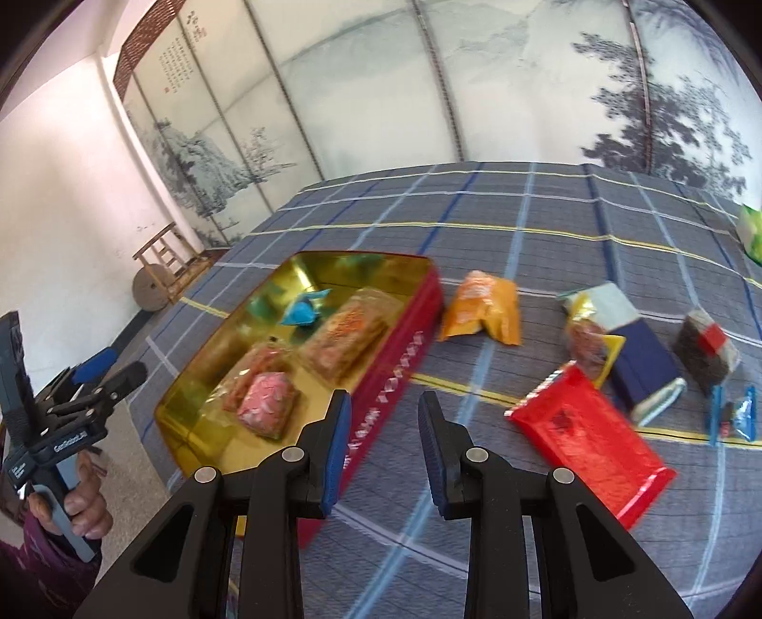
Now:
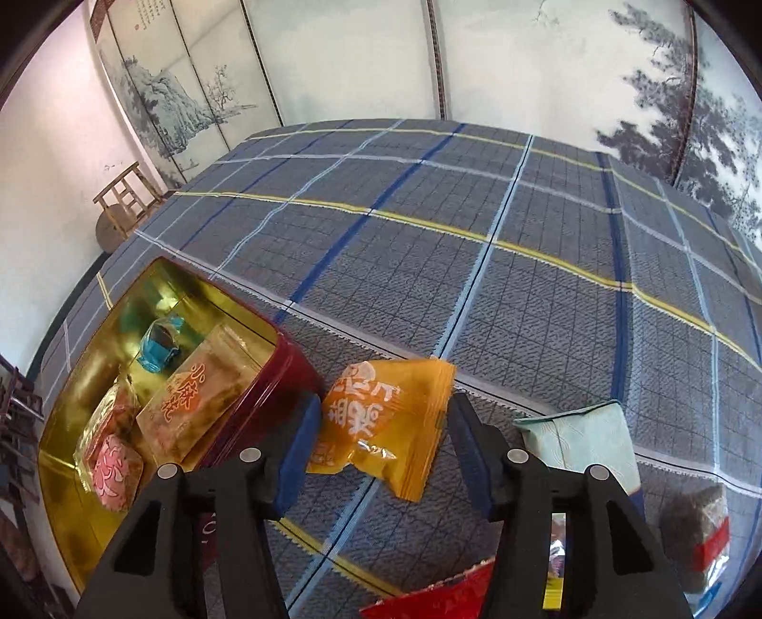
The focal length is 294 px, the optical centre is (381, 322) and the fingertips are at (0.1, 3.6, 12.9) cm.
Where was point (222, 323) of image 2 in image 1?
[359, 289]
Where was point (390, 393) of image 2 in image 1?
[492, 280]
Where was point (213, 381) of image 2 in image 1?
[369, 312]
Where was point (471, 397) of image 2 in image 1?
[530, 296]
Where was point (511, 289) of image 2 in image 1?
[538, 249]
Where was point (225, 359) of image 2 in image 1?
[373, 302]
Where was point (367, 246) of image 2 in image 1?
[445, 241]
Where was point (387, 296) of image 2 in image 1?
[468, 262]
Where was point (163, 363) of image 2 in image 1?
[312, 319]
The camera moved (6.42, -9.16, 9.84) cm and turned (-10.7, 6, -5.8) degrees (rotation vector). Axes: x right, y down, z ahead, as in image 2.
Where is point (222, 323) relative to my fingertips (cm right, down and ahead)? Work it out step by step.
Match in image 1: (359, 289)
Lens distortion: too large to triangulate
Estimated depth ~ 18.2 cm
Right of the camera ~ -11.0 cm
Down from the camera ~ 0.0 cm
Offset = (right, down, depth) - fingertips = (-11.0, 0.0, 18.2) - (0.1, 3.6, 12.9) = (-11.1, -3.6, 5.3) cm
Would closing now pinch that exact spot? no
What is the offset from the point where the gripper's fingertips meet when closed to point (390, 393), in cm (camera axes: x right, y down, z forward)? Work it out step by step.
Match in image 1: (492, 280)
Lens distortion: small
Corrected for the turn = (492, 280) rotated by (10.7, -6, 5.8) degrees = (468, 235)
Shift in y = 235 - 393 = -158 px
Pixels from centre = 235 - 322 = -87 px
Depth = (focal length * move down - pixels from centre * move ahead) / shift = (294 * (-9.16) - (-87) * 9.84) / (-158) = (-2693.04 - (-856.08)) / (-158) = -1836.96 / (-158) = 11.6 cm
Right of the camera = (x - centre x) * depth / focal length = (390 - 381) * 11.6 / 294 = 0.4 cm
Down from the camera = (y - centre y) * depth / focal length = (393 - 322) * 11.6 / 294 = 2.8 cm
Offset = (right, down, depth) - fingertips = (0.4, 2.8, 11.6) - (0.1, 3.6, 12.9) = (0.3, -0.8, -1.3) cm
Would closing now pinch that exact spot? maybe
